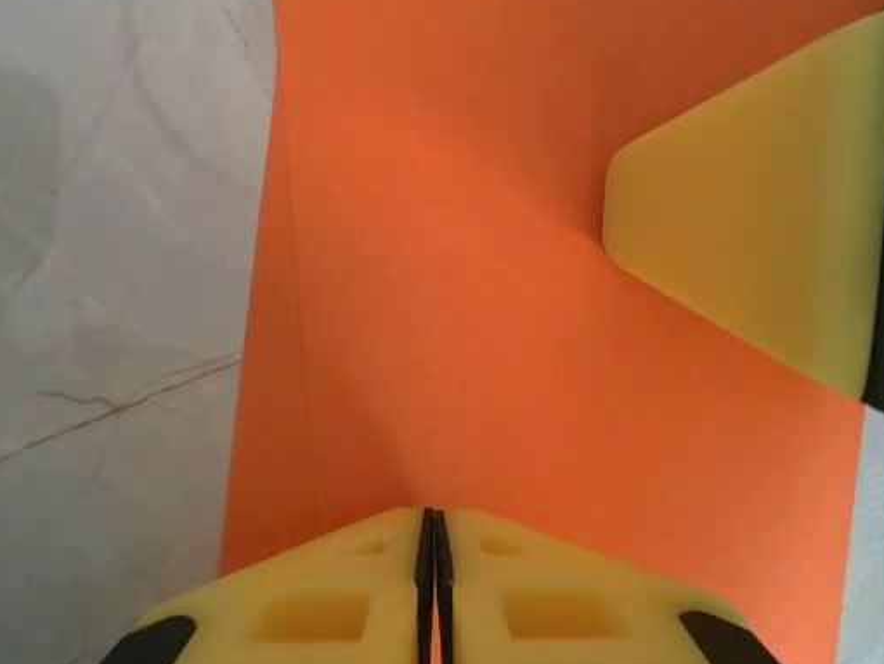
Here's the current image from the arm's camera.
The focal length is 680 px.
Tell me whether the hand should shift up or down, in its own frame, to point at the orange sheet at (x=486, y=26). up
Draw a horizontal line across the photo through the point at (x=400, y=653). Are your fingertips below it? no
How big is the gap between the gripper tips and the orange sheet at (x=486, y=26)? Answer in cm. 7.1
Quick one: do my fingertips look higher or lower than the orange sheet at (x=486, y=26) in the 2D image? lower
